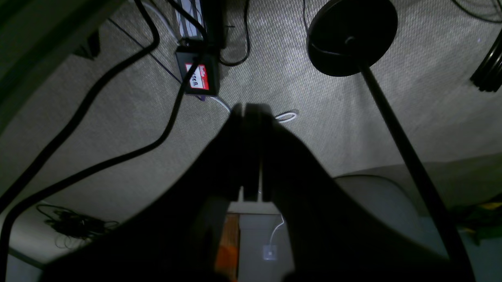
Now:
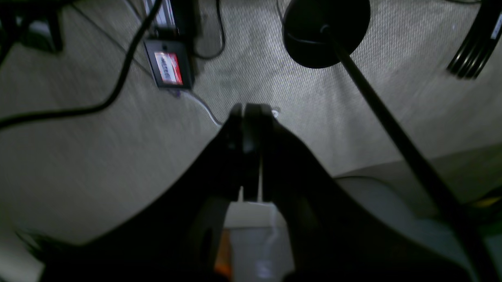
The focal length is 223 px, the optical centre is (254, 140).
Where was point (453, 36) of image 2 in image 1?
[480, 48]
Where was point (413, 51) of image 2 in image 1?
[438, 62]
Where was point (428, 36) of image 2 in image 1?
[454, 48]
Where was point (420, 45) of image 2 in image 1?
[445, 56]
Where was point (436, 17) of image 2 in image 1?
[463, 30]
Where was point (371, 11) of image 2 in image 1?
[398, 22]
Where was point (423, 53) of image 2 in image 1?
[448, 64]
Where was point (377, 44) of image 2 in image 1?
[401, 55]
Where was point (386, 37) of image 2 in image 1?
[411, 48]
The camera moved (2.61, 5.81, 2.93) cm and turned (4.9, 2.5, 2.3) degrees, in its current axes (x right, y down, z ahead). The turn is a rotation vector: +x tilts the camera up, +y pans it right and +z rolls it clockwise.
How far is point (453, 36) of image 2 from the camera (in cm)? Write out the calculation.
In image 1: (480, 48)
Lens distortion: small
With the camera's turn undone = (480, 48) rotated by (-4.9, -2.5, -2.3) degrees = (451, 65)
Shift in y = 65 - 36 = 29 px
Pixels from centre = 65 - 140 = -75 px
Depth = (focal length × move down - pixels from centre × move ahead) / shift = (223 × 5.81 - (-75) × 2.93) / 29 = (1295.63 - (-219.75)) / 29 = 1515.38 / 29 = 52.3 cm
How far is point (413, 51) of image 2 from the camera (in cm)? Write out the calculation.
In image 1: (438, 62)
Lens distortion: small
With the camera's turn undone = (438, 62) rotated by (-4.9, -2.5, -2.3) degrees = (415, 78)
Shift in y = 78 - 51 = 27 px
Pixels from centre = 78 - 140 = -62 px
Depth = (focal length × move down - pixels from centre × move ahead) / shift = (223 × 5.81 - (-62) × 2.93) / 27 = (1295.63 - (-181.66)) / 27 = 1477.29 / 27 = 54.7 cm
